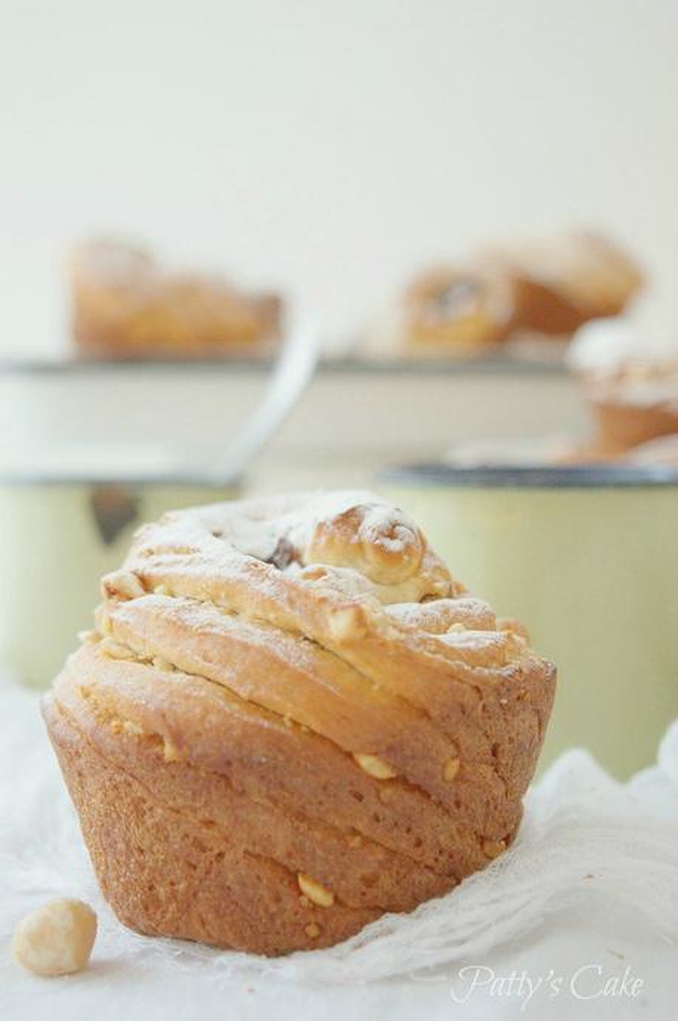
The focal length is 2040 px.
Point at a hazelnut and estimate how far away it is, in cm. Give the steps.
Pixel: (55, 938)
Edge pixels: (16, 961), (95, 915)
Size in pixels = sqrt((95 - 16)^2 + (961 - 915)^2) = 91 px
Physical size: about 1.4 cm
Distance = focal length * physical size / size in pixels = 2040 * 1.4 / 91 = 31.4 cm
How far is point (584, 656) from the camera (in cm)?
41.8
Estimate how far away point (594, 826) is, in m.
0.354
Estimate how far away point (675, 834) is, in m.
0.352
